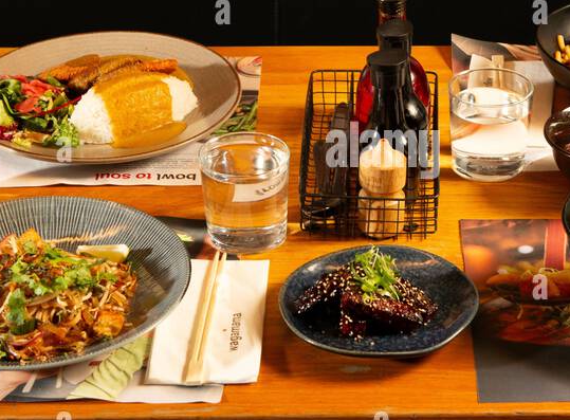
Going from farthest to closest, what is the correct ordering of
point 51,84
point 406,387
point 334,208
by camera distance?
point 51,84
point 334,208
point 406,387

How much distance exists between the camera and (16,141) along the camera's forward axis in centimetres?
169

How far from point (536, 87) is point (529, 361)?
65 cm

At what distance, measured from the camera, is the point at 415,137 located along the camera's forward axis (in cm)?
155

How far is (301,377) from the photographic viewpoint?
1.31 meters

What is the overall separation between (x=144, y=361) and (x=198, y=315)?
84mm

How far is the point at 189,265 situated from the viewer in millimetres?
1417

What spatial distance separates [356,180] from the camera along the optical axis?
1.57m

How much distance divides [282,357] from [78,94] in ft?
2.09

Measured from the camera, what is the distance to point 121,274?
1437 mm

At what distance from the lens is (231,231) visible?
1.51 m

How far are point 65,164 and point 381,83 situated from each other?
43cm

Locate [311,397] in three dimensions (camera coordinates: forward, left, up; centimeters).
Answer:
(128, -3, -18)

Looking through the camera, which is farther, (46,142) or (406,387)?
(46,142)

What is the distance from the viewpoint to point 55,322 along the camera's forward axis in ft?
4.45

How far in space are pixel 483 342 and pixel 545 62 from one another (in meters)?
0.57

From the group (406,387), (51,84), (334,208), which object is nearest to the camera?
(406,387)

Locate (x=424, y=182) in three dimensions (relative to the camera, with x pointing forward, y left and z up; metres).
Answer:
(1.59, -0.17, 0.03)

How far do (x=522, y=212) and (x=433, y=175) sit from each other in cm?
12

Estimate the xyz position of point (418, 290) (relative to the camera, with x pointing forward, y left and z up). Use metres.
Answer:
(1.39, -0.14, -0.09)

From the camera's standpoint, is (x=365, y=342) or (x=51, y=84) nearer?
(x=365, y=342)

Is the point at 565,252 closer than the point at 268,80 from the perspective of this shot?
Yes

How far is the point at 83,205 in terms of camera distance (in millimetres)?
1541
